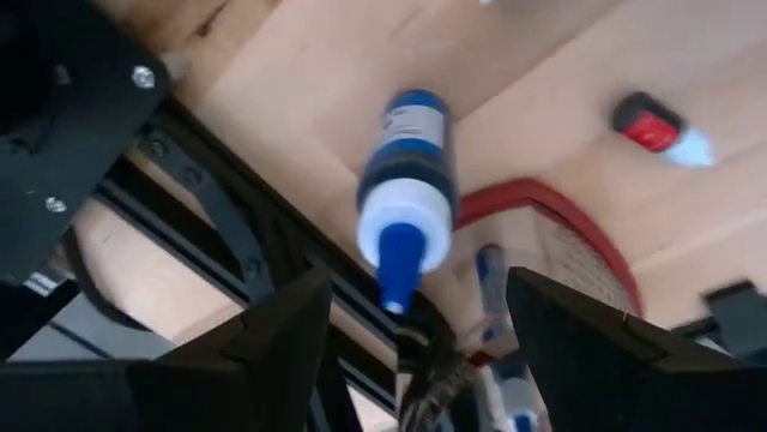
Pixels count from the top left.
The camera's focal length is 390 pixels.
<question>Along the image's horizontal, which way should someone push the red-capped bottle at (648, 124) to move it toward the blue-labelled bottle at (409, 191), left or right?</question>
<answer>Left</answer>
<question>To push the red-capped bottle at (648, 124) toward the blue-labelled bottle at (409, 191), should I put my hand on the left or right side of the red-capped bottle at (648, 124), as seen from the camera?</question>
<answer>Right</answer>
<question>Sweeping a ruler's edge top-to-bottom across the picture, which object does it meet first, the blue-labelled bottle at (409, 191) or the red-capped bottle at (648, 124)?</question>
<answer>The red-capped bottle</answer>
